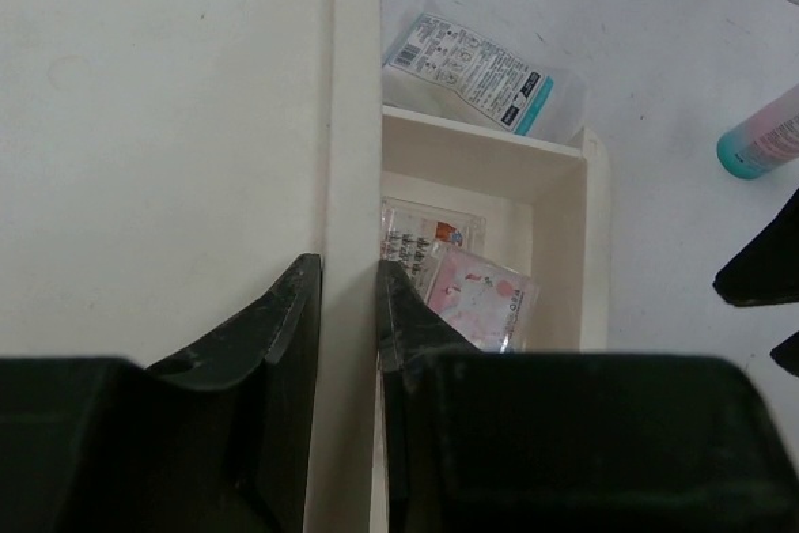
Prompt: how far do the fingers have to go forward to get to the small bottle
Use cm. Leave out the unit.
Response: 20.6

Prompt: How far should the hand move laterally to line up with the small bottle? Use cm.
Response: 29.9 to the right

